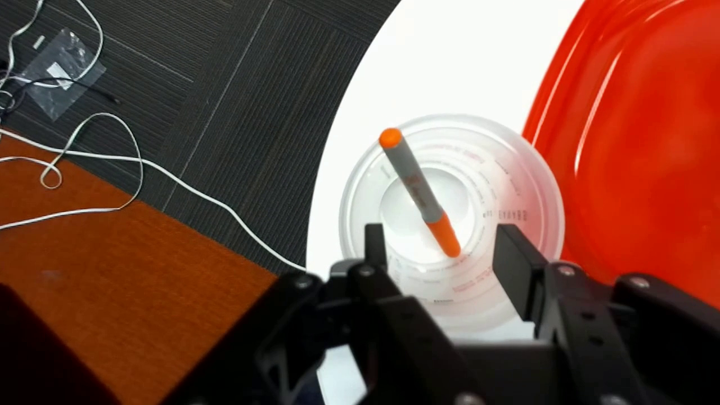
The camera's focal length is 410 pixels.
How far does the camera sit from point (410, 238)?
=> 27.0cm
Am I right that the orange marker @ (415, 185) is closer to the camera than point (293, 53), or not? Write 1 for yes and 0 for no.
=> 1
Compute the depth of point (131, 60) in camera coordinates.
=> 106.5cm
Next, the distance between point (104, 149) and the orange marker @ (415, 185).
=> 113.2cm
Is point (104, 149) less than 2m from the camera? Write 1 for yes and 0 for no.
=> 1
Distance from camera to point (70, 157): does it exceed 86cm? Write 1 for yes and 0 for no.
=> 1
